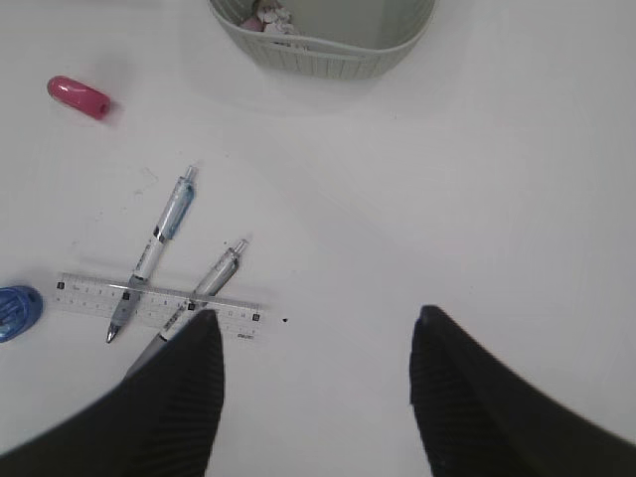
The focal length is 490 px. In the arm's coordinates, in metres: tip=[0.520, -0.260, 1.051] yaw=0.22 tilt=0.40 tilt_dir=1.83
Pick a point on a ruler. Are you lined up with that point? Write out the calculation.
Ruler: pixel (86, 295)
Spot straight below the gripper: (313, 242)
Offset right in the image ~ -0.173 m
Offset up in the image ~ -0.038 m
Image right, in the arm's axes = (cos(yaw), sin(yaw)) = (cos(0.22), sin(0.22)) = (0.976, 0.218)
Image up, in the arm's axes = (-sin(yaw), cos(yaw)) = (-0.218, 0.976)
Move = offset right * image right + offset up * image up = -0.173 * (0.976, 0.218) + (-0.038) * (-0.218, 0.976) = (-0.161, -0.075) m
New position = tip + move = (0.520, -0.260) + (-0.161, -0.075) = (0.359, -0.335) m
Length of the move = sqrt((-0.161)**2 + (-0.075)**2) = 0.178 m
Lined up (within 0.02 m)? 0.178 >= 0.02, so no
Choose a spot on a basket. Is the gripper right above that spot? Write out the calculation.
Basket: pixel (334, 50)
Spot straight below the gripper: (313, 242)
Offset right in the image ~ 0.014 m
Offset up in the image ~ 0.129 m
Image right, in the arm's axes = (cos(yaw), sin(yaw)) = (cos(0.22), sin(0.22)) = (0.976, 0.218)
Image up, in the arm's axes = (-sin(yaw), cos(yaw)) = (-0.218, 0.976)
Move = offset right * image right + offset up * image up = 0.014 * (0.976, 0.218) + 0.129 * (-0.218, 0.976) = (-0.014, 0.129) m
New position = tip + move = (0.520, -0.260) + (-0.014, 0.129) = (0.506, -0.131) m
Length of the move = sqrt((-0.014)**2 + 0.129**2) = 0.130 m
Lined up (within 0.02 m)? 0.130 >= 0.02, so no
